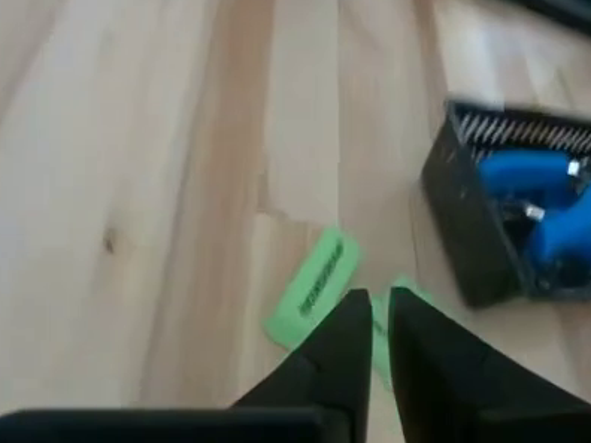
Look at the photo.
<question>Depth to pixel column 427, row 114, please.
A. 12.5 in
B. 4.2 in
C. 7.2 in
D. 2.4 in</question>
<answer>A.</answer>
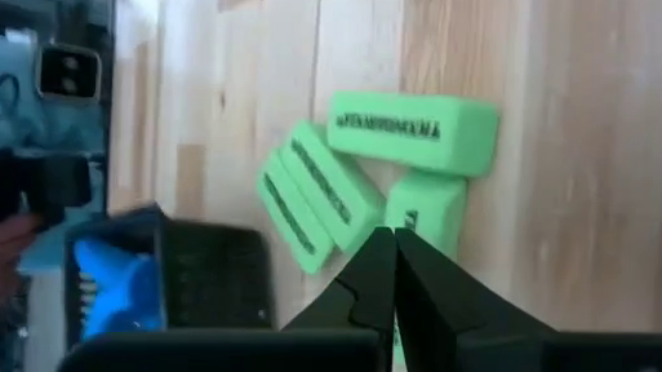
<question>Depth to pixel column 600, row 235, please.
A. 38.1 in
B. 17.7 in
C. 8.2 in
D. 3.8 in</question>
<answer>D.</answer>
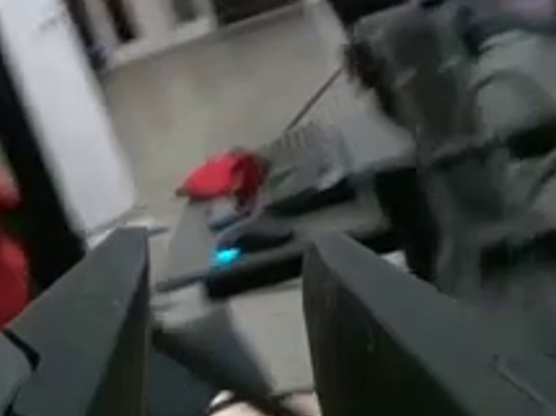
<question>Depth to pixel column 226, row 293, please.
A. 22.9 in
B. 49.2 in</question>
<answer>B.</answer>
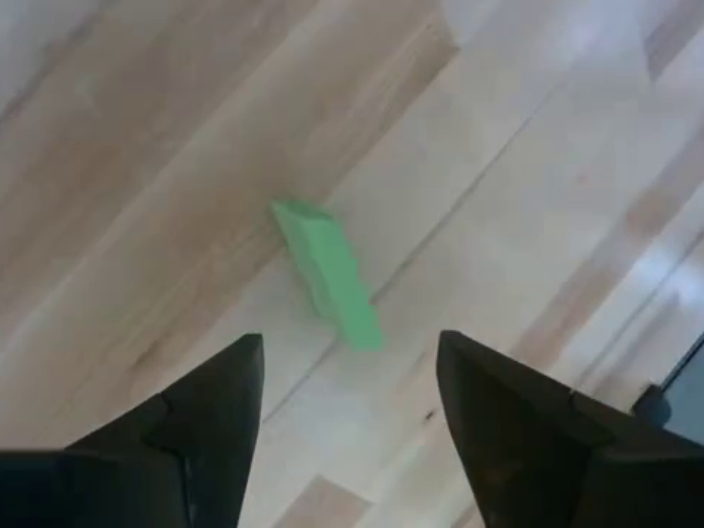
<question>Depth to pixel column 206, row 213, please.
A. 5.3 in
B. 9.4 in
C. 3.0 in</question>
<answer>A.</answer>
